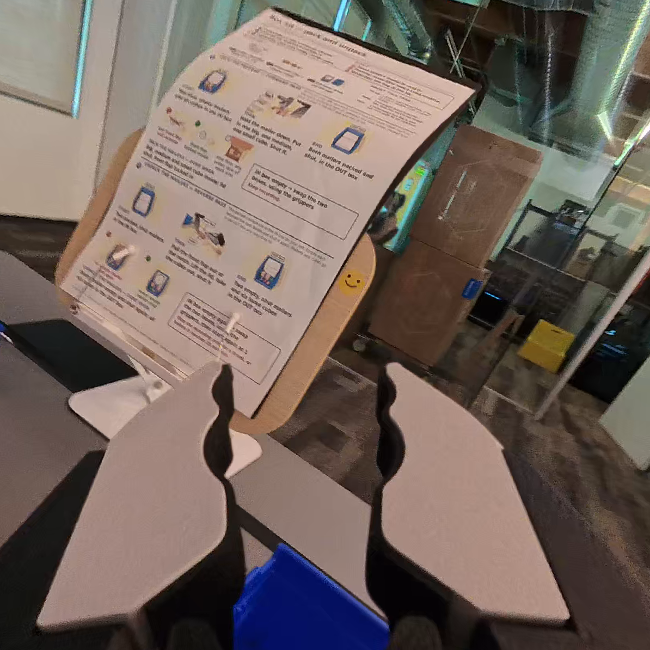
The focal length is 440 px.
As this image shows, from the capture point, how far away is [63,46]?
120.12 inches

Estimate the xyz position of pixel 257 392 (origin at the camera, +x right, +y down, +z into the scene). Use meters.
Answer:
(-0.067, 0.070, 0.423)

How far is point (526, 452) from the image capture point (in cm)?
294.0

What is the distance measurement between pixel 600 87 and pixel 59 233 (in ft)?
17.240

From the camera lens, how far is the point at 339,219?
0.441 meters

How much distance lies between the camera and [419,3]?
5.130 m

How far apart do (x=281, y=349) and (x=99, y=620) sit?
37.6cm

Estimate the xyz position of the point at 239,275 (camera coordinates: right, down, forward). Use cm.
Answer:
(-8.9, -4.4, 45.7)

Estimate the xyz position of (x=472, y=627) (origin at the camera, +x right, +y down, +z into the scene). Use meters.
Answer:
(0.021, 0.044, 0.057)

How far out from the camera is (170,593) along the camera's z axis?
59mm

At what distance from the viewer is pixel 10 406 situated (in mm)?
497

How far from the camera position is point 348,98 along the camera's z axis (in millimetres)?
498

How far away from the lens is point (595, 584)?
0.062m

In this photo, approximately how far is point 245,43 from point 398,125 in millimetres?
224

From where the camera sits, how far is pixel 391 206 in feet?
14.361

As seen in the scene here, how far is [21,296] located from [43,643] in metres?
0.841
